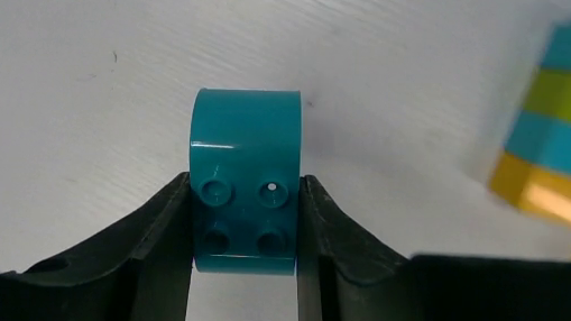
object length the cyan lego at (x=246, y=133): 2 inches
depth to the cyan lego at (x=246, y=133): 5 inches
